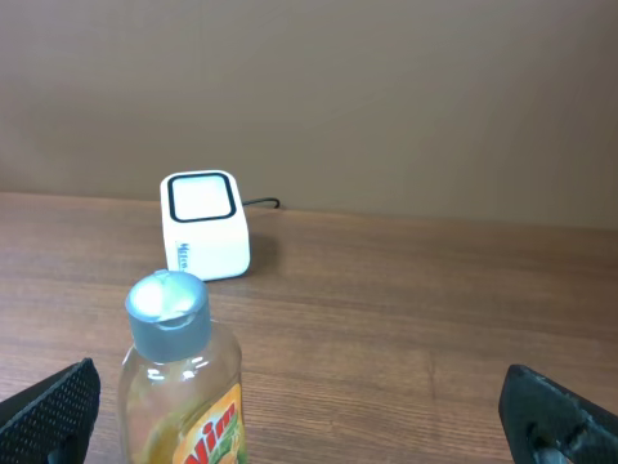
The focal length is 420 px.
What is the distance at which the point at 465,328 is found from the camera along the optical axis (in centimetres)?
39.8

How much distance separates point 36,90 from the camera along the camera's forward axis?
1.970 feet

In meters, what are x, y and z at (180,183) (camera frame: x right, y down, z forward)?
(-0.152, -0.057, 0.490)

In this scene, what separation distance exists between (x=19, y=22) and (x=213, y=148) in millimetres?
310

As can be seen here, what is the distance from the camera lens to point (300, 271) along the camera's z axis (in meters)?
0.483

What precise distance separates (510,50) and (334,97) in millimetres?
218

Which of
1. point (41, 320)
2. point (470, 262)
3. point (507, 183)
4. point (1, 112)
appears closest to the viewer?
point (41, 320)

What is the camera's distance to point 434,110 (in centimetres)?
54.5

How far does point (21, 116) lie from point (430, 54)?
1.970 feet

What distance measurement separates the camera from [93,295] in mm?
430

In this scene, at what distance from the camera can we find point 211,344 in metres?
0.172

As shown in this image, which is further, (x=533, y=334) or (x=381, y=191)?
(x=381, y=191)

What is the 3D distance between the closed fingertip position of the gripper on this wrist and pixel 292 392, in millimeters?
247

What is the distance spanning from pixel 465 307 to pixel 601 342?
119 mm

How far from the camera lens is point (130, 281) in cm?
45.6

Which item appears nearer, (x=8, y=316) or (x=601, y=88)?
(x=8, y=316)

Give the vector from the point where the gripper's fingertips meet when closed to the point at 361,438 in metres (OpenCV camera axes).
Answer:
(0.038, 0.109, 0.195)

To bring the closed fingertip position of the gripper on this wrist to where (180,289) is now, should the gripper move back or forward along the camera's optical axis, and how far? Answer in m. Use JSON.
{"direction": "forward", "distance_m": 0.066}

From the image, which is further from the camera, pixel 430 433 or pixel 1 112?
pixel 1 112

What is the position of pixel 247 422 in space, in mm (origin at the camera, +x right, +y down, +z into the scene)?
(-44, 137, 299)

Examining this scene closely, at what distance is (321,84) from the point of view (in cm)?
54.8

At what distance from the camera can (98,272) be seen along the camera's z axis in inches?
18.52

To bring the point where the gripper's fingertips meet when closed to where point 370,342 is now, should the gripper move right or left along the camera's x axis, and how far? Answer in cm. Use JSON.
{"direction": "right", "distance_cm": 5.7}

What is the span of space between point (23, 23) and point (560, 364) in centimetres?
75.4

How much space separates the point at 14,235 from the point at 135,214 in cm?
15.5

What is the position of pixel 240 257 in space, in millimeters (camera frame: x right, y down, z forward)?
(-76, 28, 460)

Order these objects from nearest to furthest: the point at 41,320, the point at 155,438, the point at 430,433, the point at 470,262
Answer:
the point at 155,438 → the point at 430,433 → the point at 41,320 → the point at 470,262
